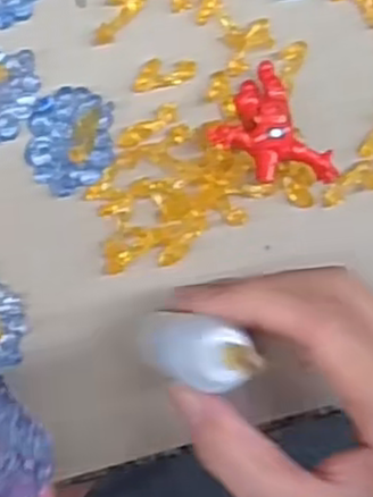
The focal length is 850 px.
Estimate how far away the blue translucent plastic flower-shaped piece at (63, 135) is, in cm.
30.7
